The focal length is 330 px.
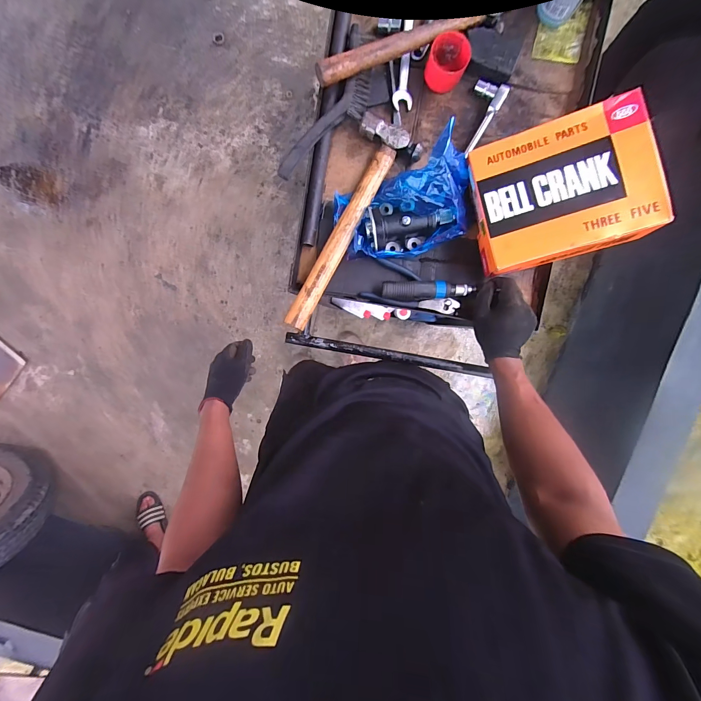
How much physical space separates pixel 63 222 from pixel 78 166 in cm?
24.2

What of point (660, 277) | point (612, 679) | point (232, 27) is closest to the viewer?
point (612, 679)

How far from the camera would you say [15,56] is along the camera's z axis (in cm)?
130.0

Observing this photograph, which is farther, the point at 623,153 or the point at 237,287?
the point at 237,287

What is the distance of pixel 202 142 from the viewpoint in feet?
4.41

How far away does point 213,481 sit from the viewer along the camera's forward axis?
1.436ft

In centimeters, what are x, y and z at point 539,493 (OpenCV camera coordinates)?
(23.2, 17.5, 40.2)

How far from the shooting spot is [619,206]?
46.5 cm

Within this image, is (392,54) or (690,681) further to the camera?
(392,54)

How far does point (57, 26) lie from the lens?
1.29 meters

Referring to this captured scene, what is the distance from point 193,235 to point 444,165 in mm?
1243

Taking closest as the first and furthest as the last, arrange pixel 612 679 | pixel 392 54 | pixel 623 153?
pixel 612 679 → pixel 623 153 → pixel 392 54

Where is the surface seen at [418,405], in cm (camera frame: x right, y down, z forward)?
(9.6, 7.7, 46.1)

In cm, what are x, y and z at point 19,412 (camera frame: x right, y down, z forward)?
(-149.1, 27.9, 148.1)

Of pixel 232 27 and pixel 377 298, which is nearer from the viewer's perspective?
pixel 377 298

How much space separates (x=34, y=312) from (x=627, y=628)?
2008 millimetres

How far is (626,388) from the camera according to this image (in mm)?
1087

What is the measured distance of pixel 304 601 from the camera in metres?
0.20

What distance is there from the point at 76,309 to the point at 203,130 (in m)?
0.95

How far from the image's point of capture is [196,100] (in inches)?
52.42

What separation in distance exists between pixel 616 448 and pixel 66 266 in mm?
2225

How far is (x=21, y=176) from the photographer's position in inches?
53.63

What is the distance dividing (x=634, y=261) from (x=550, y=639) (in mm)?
1433
